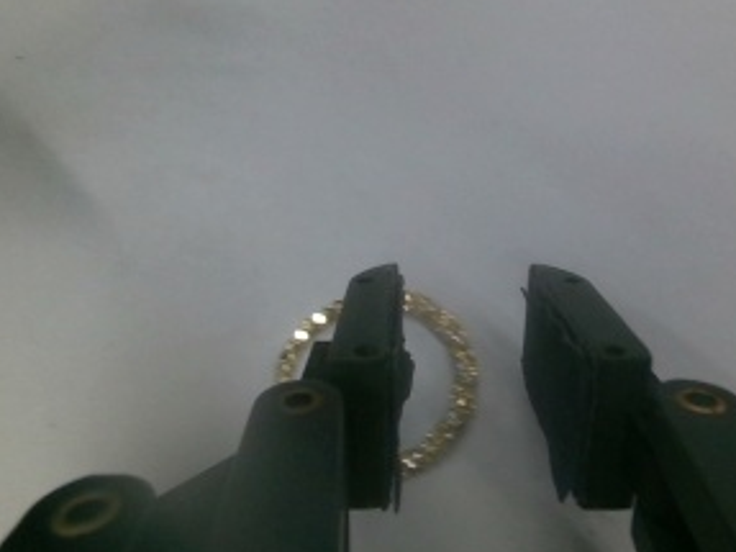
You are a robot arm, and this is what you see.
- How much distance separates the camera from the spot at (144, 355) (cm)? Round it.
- 14 centimetres
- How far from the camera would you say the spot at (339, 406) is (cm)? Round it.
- 7 centimetres
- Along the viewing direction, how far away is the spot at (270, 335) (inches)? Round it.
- 5 inches
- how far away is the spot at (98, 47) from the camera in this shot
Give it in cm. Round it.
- 23 centimetres
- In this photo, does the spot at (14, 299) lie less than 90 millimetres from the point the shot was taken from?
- No
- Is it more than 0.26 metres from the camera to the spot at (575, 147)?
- No
